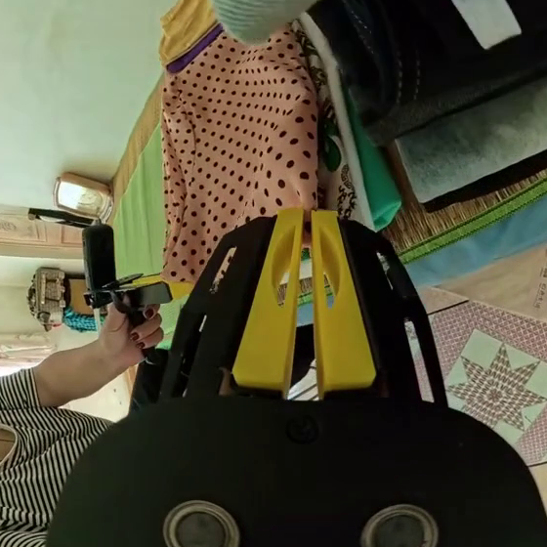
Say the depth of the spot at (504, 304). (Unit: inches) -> 21.3 inches
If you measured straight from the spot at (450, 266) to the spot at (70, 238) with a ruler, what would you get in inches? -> 109.3 inches
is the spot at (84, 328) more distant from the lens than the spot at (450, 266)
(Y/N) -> Y
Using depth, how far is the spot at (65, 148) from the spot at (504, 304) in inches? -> 72.8 inches
